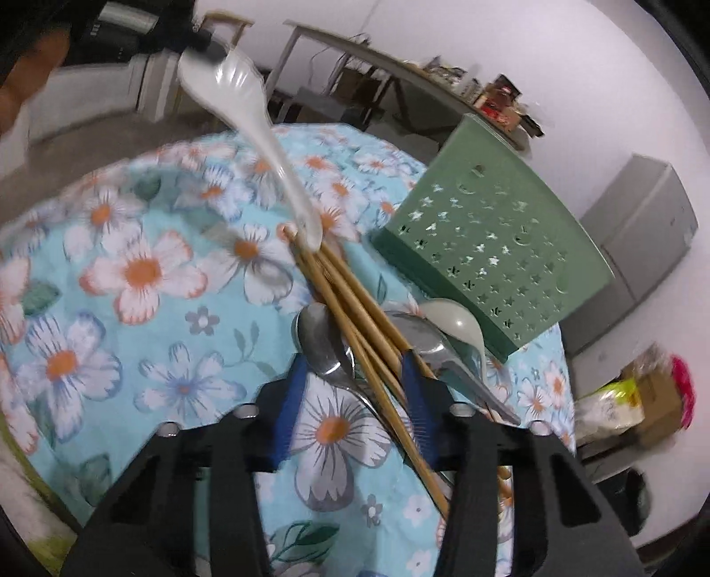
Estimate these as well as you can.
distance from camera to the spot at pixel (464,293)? 24.6 cm.
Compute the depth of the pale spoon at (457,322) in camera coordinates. 20.1 cm.
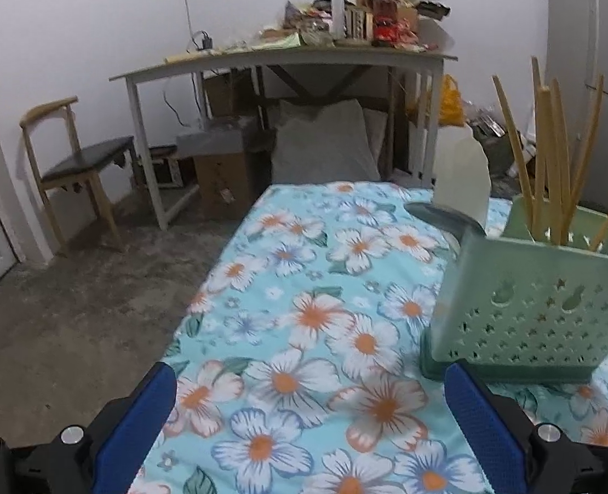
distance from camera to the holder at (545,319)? 18.9 cm.
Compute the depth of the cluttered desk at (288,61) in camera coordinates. 92.6 cm.
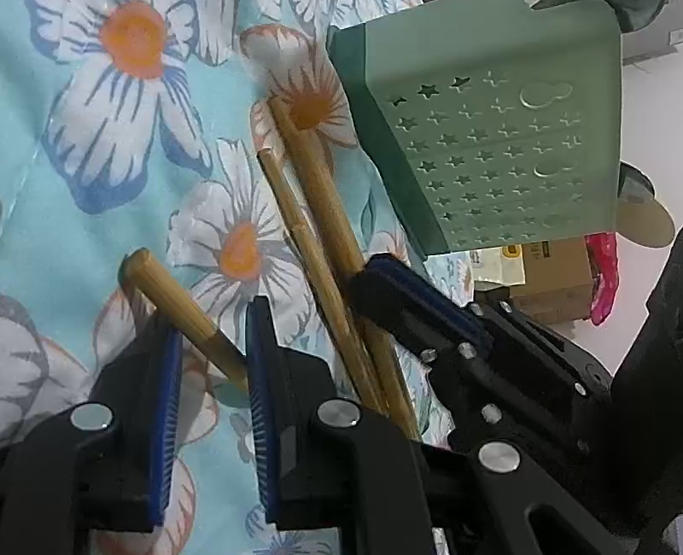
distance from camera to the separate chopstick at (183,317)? 10.2 cm.
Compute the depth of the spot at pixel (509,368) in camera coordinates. 19.9 cm.
